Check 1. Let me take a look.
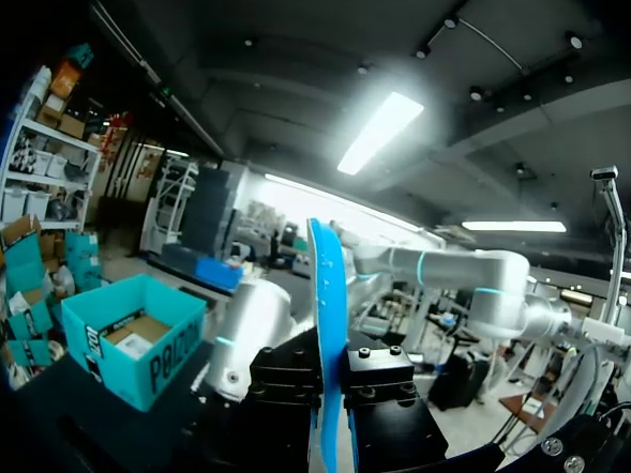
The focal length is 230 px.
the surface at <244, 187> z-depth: 4.73 meters
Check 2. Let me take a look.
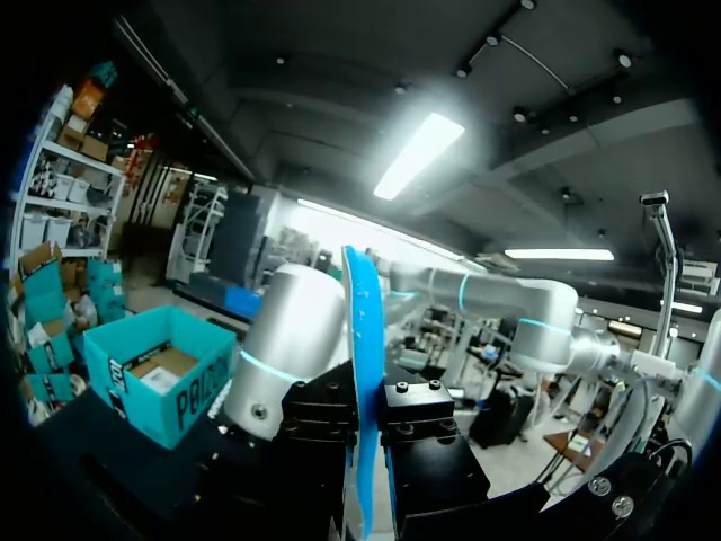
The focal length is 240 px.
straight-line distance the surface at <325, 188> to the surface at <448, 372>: 3.98 meters
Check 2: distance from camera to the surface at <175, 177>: 2.99 meters
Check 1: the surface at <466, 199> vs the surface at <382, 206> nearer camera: The surface at <466, 199>
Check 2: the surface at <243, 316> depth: 1.36 meters
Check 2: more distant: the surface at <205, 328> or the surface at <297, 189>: The surface at <297, 189>
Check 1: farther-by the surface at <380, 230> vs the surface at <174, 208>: 1.22 meters
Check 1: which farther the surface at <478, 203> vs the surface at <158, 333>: The surface at <478, 203>
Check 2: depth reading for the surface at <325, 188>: 4.51 meters
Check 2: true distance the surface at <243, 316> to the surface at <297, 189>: 3.73 meters
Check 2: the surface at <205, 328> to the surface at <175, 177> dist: 4.26 meters
